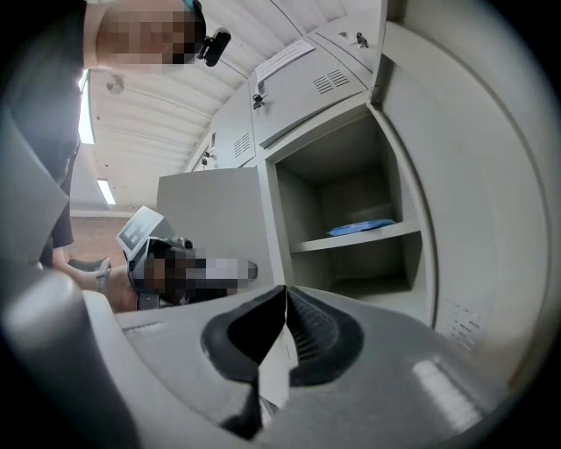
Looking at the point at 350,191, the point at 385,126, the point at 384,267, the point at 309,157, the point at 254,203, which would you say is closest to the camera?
the point at 385,126

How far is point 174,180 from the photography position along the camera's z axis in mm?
257

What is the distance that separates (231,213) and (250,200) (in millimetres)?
53

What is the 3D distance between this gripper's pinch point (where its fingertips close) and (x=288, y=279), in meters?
0.18

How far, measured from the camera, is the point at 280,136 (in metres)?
0.27

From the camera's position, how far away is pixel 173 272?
115 millimetres

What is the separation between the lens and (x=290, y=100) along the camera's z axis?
246 mm

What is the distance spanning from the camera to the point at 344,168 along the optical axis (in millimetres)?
462

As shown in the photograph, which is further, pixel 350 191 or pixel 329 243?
pixel 350 191

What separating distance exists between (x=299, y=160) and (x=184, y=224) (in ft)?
1.16

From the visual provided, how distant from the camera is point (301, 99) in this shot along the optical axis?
0.754 ft

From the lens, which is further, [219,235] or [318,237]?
[318,237]

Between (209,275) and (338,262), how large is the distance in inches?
22.88

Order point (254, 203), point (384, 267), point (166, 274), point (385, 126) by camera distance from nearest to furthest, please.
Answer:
point (166, 274)
point (385, 126)
point (254, 203)
point (384, 267)

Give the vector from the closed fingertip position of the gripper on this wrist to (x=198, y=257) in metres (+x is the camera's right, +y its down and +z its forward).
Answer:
(-0.085, -0.013, 0.023)

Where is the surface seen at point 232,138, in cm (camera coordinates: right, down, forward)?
(-16.9, -28.3, 39.7)

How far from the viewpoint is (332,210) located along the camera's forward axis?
60.9 cm

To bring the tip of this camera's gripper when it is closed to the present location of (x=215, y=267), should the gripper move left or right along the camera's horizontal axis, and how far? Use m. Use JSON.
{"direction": "left", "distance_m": 0.065}

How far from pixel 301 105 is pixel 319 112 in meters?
0.05

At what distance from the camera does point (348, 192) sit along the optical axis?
564 mm

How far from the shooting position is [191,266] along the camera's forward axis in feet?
0.40

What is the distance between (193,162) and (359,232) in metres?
2.78

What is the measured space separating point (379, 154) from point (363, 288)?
1.503 ft

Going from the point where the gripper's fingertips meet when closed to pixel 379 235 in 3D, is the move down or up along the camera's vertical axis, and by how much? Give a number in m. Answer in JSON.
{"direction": "up", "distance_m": 0.028}

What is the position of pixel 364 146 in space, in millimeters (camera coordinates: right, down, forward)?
(242, -219, 323)

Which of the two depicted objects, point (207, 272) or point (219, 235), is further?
point (219, 235)

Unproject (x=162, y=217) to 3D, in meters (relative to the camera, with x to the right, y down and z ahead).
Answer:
(-0.150, -0.005, 0.133)
